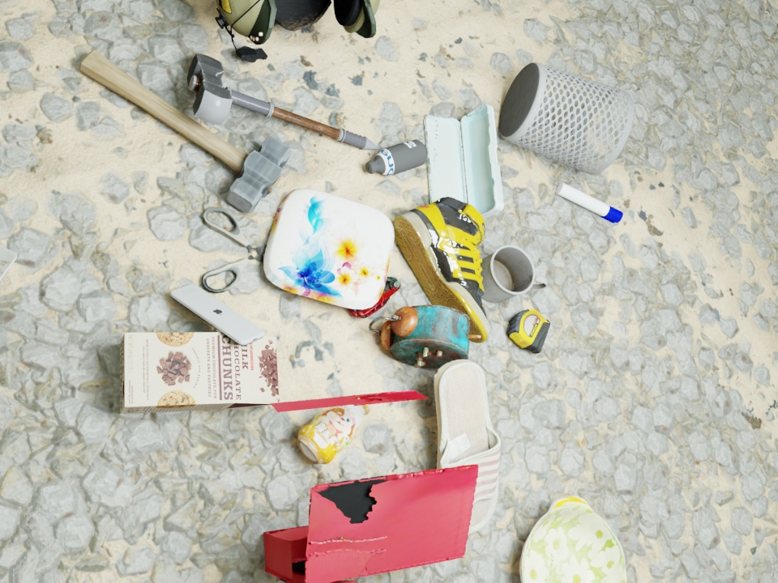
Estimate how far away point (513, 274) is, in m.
1.198
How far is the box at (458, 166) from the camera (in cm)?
126.1
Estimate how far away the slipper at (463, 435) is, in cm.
108.8
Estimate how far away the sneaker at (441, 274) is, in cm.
118.8
